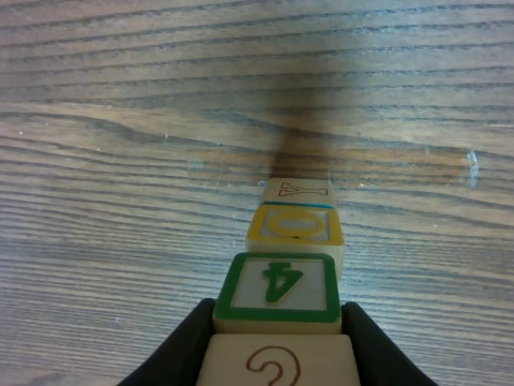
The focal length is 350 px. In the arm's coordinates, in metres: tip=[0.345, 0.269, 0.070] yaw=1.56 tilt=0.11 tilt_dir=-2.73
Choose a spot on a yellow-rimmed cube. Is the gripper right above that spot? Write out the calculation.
Yellow-rimmed cube: at (291, 229)
Spot straight below the gripper: (298, 213)
Gap right in the image ≈ -0.001 m
Gap up in the image ≈ 0.013 m, after correcting for the viewing angle (in raw pixels, the point is below the landing spot)
Image right, in the arm's axes = (cos(yaw), sin(yaw)) = (cos(1.56), sin(1.56)) = (0.011, 1.000)
Image up, in the arm's axes = (-sin(yaw), cos(yaw)) = (-1.000, 0.011)
Move = gap right * image right + gap up * image up = -0.001 * (0.011, 1.000) + 0.013 * (-1.000, 0.011) = (-0.013, -0.001) m
Goal = tip + move = (0.345, 0.269) + (-0.013, -0.001) = (0.332, 0.268) m
Length of the move = sqrt((-0.013)^2 + (-0.001)^2) = 0.013 m
Lined up (within 0.02 m)? 0.013 < 0.02, so yes
